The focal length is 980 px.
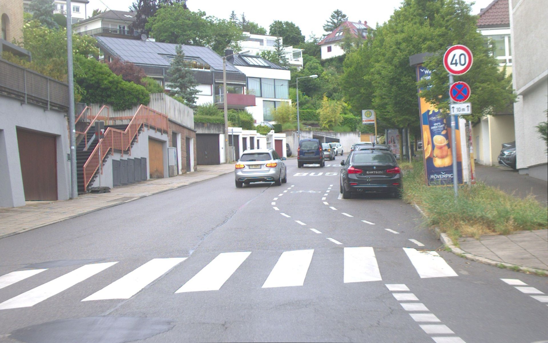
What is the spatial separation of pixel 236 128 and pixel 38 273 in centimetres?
5979

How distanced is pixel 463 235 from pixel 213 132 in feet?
186

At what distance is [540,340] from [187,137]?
157 ft

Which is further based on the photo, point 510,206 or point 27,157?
point 27,157

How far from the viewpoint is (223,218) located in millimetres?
23236

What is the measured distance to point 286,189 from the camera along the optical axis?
3468cm

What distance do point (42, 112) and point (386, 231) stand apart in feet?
50.6

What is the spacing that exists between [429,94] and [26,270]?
14531 millimetres

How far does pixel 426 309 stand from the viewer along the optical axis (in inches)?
409

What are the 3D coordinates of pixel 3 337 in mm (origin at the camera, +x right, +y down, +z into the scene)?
(-2511, 1577, 9148)

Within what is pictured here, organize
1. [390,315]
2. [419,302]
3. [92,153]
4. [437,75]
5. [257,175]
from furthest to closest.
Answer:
[92,153] > [257,175] > [437,75] > [419,302] > [390,315]

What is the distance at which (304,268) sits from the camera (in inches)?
558

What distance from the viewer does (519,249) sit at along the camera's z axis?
15589 millimetres

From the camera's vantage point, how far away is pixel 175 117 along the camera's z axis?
5179 cm

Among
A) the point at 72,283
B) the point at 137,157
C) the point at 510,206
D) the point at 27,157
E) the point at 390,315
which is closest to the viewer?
the point at 390,315

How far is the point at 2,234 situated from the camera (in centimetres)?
2129

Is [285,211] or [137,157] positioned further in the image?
[137,157]

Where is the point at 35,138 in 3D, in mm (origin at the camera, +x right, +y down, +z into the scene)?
(-7523, -931, 31091)

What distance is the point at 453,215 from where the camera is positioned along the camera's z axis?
17854mm

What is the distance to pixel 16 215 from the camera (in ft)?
85.7

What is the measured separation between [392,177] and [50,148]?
1156 centimetres

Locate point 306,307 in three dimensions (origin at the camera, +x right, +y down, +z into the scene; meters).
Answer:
(0.37, 1.52, 10.77)

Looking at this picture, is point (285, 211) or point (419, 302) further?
point (285, 211)
